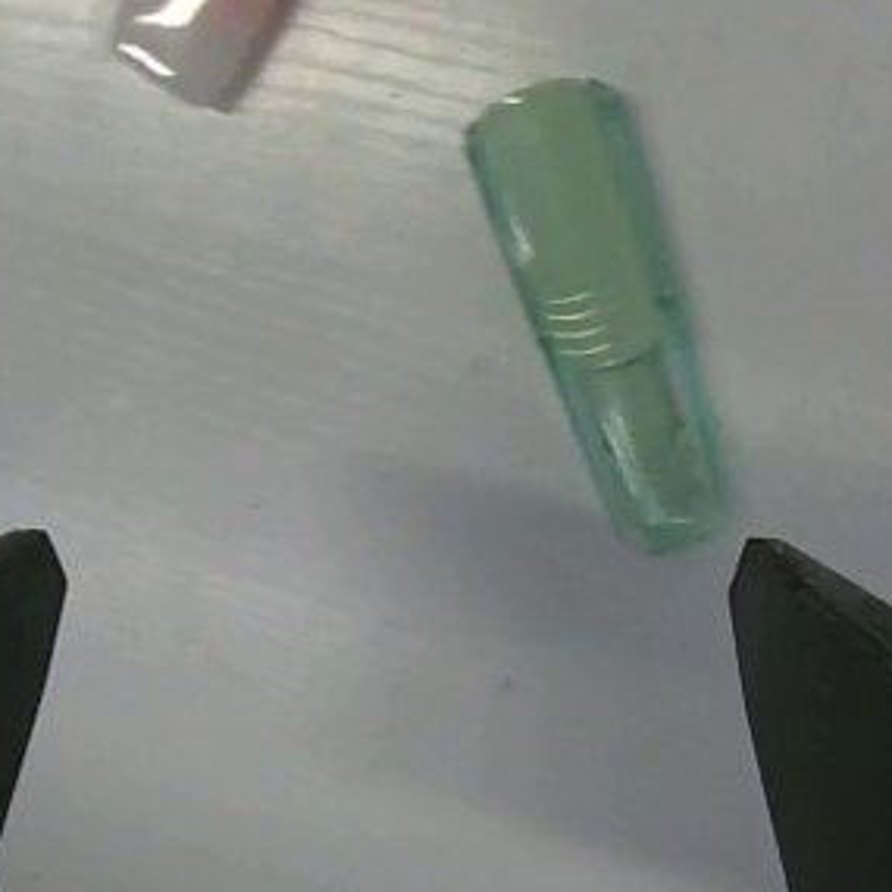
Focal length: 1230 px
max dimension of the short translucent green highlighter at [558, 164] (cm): 8
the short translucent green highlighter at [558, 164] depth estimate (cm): 20
